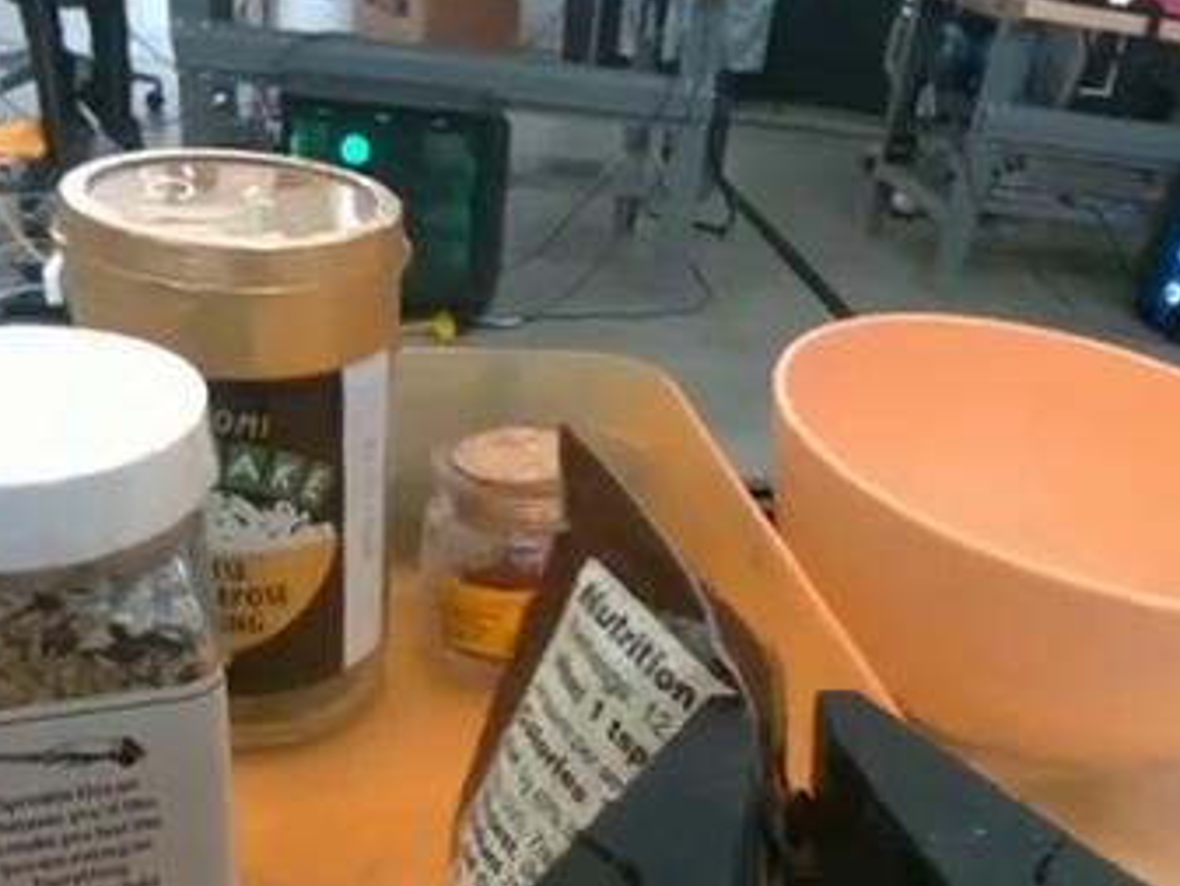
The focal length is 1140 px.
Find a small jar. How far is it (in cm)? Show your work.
Location: (498, 506)
Edges: (491, 432), (491, 667)
Span in pixels = 667 - 432 = 235 px
Physical span ~ 5.4 cm
Distance = focal length * physical span / span in pixels = 1140 * 5.4 / 235 = 26.2 cm
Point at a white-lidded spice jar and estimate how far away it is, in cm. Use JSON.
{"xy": [1, 446], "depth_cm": 13.1}
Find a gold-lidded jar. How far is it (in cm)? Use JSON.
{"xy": [236, 250], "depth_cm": 19.1}
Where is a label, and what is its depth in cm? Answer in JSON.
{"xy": [57, 810], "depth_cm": 14.6}
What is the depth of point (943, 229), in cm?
339.6
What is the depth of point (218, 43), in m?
2.43
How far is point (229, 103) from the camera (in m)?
2.53
